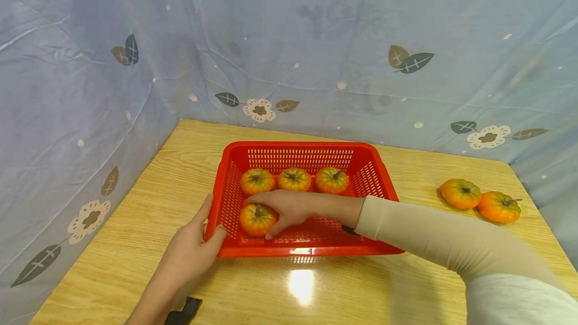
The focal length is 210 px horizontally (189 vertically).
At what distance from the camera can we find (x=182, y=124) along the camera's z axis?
0.66m

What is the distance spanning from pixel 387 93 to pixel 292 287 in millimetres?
509

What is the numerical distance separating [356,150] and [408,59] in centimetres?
22.9

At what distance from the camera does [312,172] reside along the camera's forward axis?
1.758 ft

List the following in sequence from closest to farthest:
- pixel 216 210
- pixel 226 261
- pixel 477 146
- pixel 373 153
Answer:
1. pixel 216 210
2. pixel 226 261
3. pixel 373 153
4. pixel 477 146

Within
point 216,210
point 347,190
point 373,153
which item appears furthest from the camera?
point 347,190

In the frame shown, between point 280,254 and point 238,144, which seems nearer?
point 280,254

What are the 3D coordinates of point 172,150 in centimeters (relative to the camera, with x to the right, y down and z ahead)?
(-32.2, -3.7, 58.6)

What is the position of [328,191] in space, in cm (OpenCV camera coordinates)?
(9.1, 7.0, 47.5)

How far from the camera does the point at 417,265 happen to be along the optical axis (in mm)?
428

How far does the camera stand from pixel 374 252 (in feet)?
1.45

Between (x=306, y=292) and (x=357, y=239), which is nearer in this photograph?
(x=306, y=292)

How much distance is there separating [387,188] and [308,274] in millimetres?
241

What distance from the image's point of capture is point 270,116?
61.1cm

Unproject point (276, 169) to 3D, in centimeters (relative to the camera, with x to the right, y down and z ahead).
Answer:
(-2.9, 1.9, 52.7)

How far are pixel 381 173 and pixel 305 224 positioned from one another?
205mm

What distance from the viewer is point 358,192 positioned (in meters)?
0.50

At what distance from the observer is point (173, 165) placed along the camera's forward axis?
21.74 inches

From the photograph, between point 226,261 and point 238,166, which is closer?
point 226,261

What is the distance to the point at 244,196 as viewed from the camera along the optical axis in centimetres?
48.1

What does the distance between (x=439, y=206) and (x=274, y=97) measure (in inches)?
20.20

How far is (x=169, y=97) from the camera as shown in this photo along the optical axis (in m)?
0.57

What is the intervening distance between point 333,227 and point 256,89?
1.371ft
